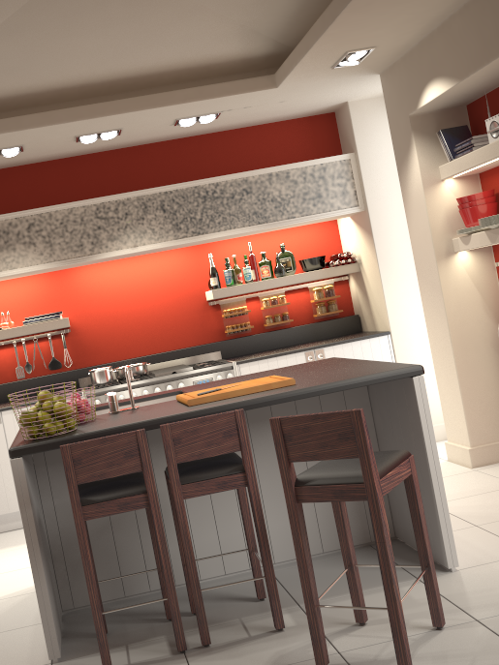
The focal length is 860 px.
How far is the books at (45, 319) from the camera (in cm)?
765.1
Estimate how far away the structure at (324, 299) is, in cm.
803.5
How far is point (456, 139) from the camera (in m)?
5.997
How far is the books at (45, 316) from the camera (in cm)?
767.3
